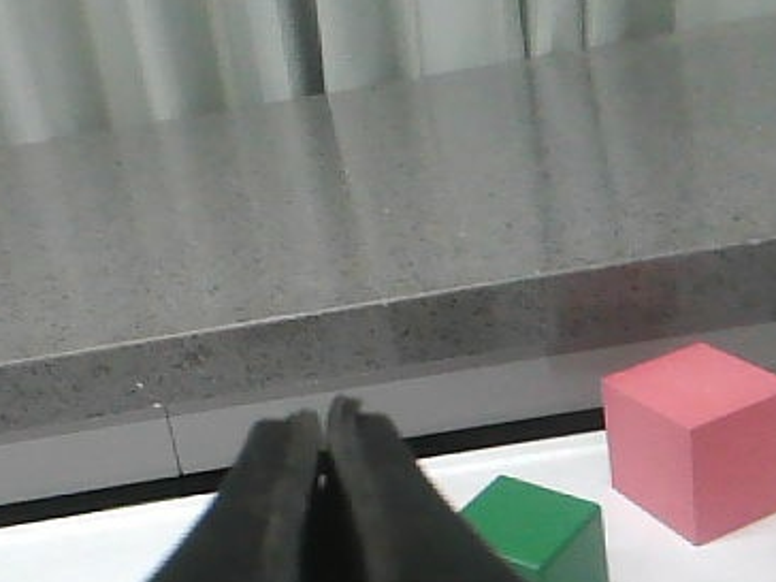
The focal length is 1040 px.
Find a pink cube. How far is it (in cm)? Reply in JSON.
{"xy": [704, 438], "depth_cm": 45.3}
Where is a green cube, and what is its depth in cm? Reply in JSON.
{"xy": [546, 536], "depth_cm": 41.3}
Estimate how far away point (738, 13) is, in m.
1.171
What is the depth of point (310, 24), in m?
1.166
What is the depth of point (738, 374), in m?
0.484
